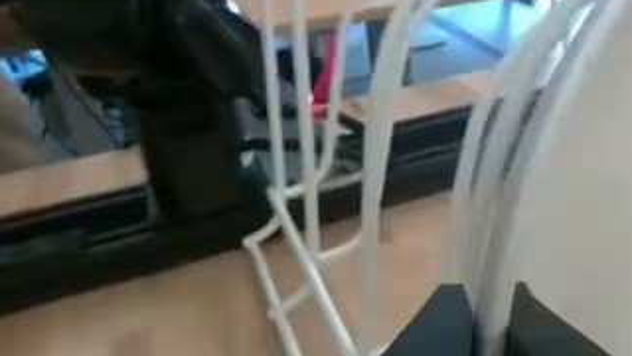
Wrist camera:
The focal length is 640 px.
the spot at <305, 317> depth from viewpoint (millimeters) = 296
the spot at <301, 206> distance from lens (millimeters) = 362
the spot at <70, 127> observed depth (millimeters) = 1648
